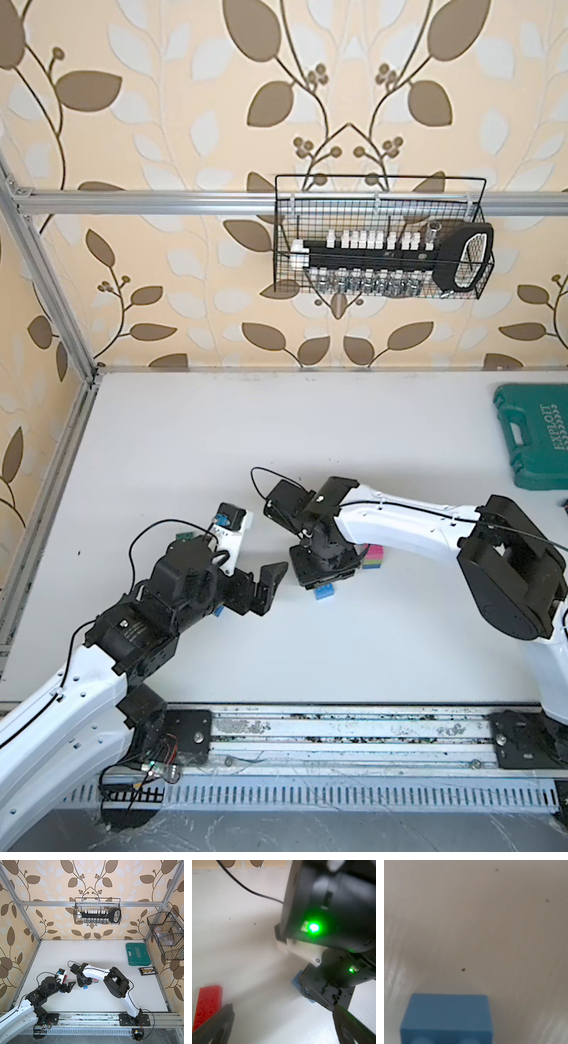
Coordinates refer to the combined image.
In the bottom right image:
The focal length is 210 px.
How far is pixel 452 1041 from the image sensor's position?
0.232 ft

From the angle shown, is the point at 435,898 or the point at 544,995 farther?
the point at 544,995

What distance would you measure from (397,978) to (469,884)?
4.5 cm

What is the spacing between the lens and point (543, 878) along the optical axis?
0.075 m

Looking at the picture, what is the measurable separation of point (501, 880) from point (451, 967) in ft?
0.115

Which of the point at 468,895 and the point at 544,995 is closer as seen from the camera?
the point at 468,895

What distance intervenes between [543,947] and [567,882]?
0.022m

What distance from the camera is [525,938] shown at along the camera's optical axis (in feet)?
0.274

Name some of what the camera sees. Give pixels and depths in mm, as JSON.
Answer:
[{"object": "light blue lego brick", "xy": [447, 1034], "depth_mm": 70}]

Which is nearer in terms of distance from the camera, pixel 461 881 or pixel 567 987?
pixel 461 881

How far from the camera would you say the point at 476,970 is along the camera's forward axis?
8.7cm

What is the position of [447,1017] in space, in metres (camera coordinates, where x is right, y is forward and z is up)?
(-0.010, 0.075, -0.022)

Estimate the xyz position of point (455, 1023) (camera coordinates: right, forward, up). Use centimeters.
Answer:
(-0.7, 7.2, -2.3)

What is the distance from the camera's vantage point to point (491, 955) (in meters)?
0.085

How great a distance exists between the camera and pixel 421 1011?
0.249 feet

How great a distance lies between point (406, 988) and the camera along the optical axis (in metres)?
0.086

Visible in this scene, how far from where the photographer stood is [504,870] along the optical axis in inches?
2.86
